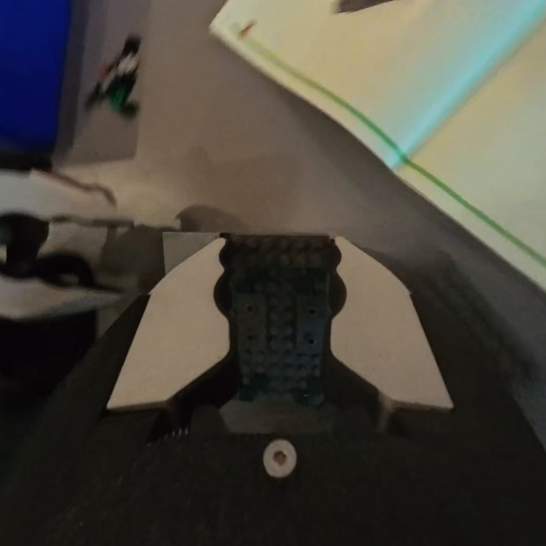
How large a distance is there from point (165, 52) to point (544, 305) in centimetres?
32.0

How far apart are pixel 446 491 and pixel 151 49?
0.344 m

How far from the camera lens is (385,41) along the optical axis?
0.136 meters

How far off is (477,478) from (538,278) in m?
0.108

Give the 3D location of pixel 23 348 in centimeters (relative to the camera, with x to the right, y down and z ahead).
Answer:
(-24.3, 7.2, 28.8)

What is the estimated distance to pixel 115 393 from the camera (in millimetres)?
66

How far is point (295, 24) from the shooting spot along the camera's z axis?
178 mm

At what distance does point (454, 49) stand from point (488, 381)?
0.144 meters

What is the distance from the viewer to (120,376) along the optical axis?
0.228 feet

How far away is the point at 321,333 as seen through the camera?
15.1cm

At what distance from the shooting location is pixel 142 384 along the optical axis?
68mm

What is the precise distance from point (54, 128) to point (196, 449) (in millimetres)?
402

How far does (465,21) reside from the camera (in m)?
0.120

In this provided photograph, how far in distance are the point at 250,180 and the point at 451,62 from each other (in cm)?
12.6

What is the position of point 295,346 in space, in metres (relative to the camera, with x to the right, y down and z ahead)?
(0.012, 0.039, 0.154)

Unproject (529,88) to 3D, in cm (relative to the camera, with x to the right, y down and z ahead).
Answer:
(11.5, -8.3, 12.0)

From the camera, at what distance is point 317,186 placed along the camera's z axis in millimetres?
172

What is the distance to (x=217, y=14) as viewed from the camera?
20.9 centimetres
